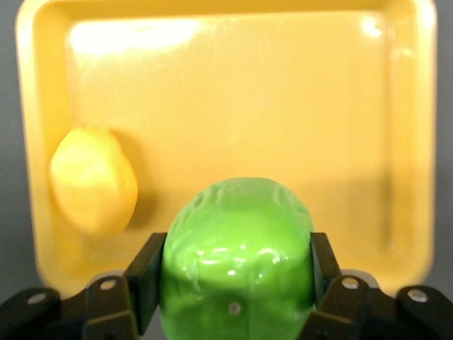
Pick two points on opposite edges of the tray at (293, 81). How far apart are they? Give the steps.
Actual size ≈ 33.1 cm
Edges: (25, 135), (434, 132)
Size in pixels = √((434 − 25)² + (135 − 132)²) = 409 px
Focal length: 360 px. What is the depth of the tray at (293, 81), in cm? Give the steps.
Distance from the camera = focal length × actual size ÷ size in pixels = 360 × 33.1 ÷ 409 = 29.1 cm
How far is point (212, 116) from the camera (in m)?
0.315
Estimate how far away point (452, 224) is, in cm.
32.8
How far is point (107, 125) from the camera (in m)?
0.316
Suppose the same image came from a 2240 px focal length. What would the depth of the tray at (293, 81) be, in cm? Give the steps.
Distance from the camera = focal length × actual size ÷ size in pixels = 2240 × 33.1 ÷ 409 = 181.3 cm
